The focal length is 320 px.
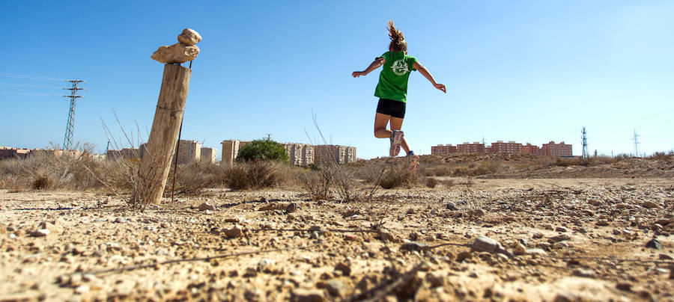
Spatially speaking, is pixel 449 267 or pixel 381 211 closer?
pixel 449 267

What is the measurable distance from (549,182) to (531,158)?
29.7 meters

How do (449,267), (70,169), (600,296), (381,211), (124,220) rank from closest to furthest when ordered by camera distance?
1. (600,296)
2. (449,267)
3. (124,220)
4. (381,211)
5. (70,169)

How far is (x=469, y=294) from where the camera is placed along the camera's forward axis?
1.37 m

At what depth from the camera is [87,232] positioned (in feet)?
7.72

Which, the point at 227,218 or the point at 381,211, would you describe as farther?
the point at 381,211

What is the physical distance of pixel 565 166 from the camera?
18.5 m

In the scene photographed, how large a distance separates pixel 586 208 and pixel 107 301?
484 cm

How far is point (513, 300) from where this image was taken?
4.34ft

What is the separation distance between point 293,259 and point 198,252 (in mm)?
617

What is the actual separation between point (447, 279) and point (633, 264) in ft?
4.41

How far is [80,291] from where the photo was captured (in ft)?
4.46

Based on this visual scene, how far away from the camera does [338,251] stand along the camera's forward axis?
6.82ft

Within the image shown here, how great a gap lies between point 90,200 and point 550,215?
632cm

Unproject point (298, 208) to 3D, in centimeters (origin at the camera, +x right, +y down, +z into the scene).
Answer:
(-48, 72, 399)

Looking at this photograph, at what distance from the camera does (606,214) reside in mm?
3686

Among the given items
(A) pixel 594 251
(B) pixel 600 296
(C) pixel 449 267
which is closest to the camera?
(B) pixel 600 296

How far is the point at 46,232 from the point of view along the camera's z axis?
87.4 inches

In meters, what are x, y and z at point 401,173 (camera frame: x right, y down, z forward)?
(2.00, 0.68, 9.99)

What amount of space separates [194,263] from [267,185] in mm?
7491

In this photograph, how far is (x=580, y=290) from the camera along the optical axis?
1.48 m

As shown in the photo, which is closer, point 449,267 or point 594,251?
point 449,267

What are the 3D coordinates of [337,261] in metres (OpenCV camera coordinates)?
(0.00, 0.64, 1.87)
